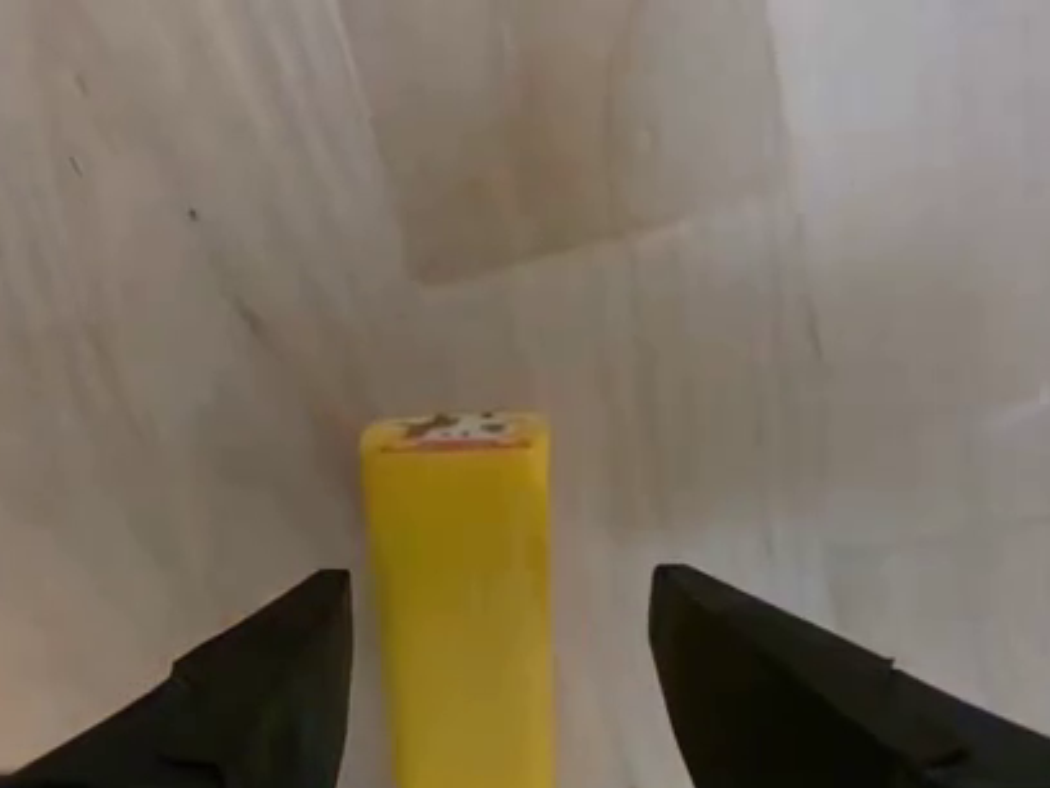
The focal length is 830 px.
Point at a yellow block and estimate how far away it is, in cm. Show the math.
Location: (461, 647)
Edges: (380, 658), (553, 654)
Size in pixels = √((553 − 380)² + (658 − 654)²) = 173 px
Physical size ≈ 2.3 cm
Depth = focal length × physical size ÷ size in pixels = 830 × 2.3 ÷ 173 = 11.0 cm
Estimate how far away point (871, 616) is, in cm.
12.0
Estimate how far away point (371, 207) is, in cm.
10.7
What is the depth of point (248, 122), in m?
0.105
